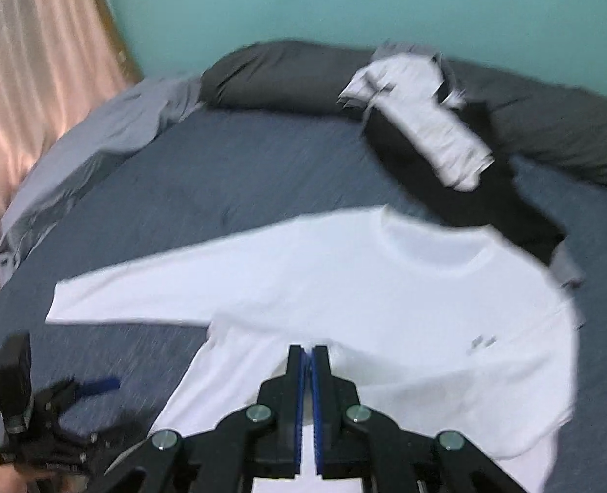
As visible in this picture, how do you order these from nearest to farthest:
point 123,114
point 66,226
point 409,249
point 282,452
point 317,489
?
point 282,452
point 317,489
point 409,249
point 66,226
point 123,114

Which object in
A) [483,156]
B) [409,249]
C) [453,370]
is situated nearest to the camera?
[453,370]

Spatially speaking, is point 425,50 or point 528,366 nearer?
point 528,366

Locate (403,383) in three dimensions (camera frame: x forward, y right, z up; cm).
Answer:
(29.0, 10.9, -14.7)

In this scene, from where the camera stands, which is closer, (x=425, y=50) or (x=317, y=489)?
(x=317, y=489)

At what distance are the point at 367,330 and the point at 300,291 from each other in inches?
4.14

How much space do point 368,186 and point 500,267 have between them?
285 mm

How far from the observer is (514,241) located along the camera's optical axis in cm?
38.2

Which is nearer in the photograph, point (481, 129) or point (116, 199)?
point (481, 129)

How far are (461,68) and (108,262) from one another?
0.993m

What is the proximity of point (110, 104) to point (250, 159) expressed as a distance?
3.435ft

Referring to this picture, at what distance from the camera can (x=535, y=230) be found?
0.378 m

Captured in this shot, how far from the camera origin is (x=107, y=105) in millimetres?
1138

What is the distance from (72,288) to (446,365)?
658 millimetres

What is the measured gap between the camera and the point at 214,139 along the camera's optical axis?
82.2 cm

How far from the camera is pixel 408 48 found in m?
0.703

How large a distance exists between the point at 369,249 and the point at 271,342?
0.638 feet

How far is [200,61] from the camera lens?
1.194 meters

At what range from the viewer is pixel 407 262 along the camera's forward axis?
406mm

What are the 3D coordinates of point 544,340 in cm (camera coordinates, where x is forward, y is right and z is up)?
(26.9, 29.8, -10.6)

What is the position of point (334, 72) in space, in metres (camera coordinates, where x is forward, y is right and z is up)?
(0.748, 0.084, 0.493)

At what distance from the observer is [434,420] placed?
253mm

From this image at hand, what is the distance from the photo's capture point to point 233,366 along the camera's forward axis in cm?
33.8
